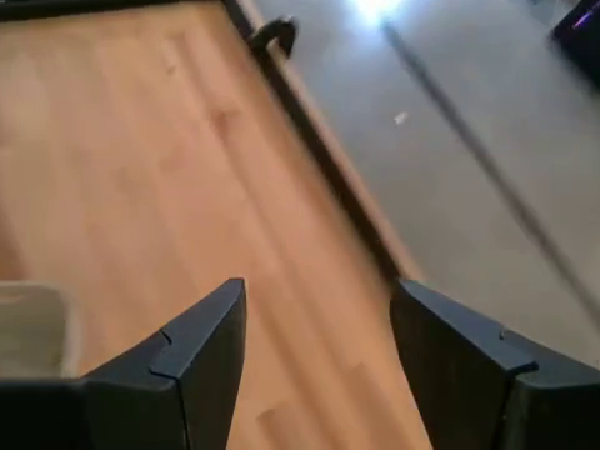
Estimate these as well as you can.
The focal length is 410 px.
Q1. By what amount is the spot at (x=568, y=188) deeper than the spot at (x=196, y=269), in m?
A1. 1.54 metres

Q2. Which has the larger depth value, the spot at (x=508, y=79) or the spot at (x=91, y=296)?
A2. The spot at (x=508, y=79)

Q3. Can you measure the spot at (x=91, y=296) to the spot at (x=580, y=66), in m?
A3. 2.87 metres

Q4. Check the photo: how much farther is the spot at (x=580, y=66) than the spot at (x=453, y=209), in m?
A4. 0.69 metres

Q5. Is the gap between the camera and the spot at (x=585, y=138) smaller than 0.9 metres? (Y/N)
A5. N

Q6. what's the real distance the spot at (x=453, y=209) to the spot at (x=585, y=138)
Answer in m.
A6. 1.05 metres

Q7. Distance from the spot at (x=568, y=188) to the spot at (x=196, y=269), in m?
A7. 2.07 metres

